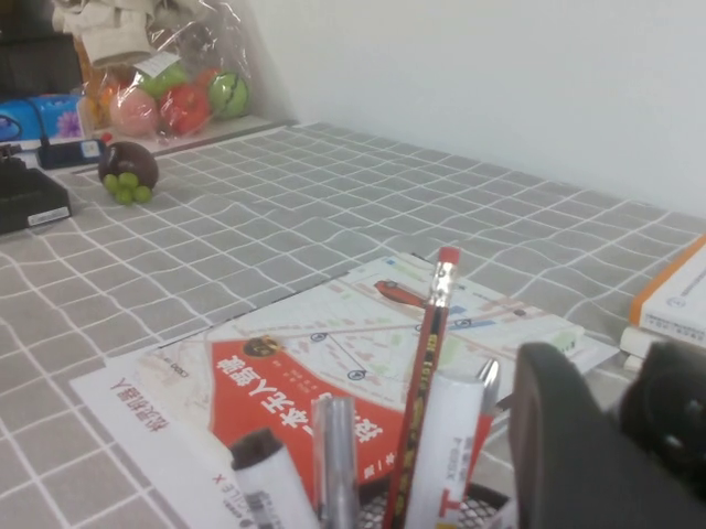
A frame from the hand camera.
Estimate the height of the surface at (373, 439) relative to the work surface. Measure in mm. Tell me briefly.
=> It's 16 millimeters up.
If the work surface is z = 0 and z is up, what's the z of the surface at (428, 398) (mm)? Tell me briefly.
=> It's 126 millimeters up.
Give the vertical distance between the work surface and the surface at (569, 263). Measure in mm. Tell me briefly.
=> Its height is 0 millimeters.
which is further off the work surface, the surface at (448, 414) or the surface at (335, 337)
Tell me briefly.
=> It's the surface at (448, 414).
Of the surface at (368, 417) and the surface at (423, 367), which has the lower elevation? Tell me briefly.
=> The surface at (368, 417) is lower.
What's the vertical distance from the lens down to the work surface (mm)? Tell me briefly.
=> It's 253 millimeters up.
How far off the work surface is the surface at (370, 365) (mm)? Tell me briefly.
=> It's 19 millimeters up.
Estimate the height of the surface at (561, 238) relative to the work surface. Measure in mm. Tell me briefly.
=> It's 0 millimeters up.
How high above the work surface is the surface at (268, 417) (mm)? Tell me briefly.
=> It's 18 millimeters up.
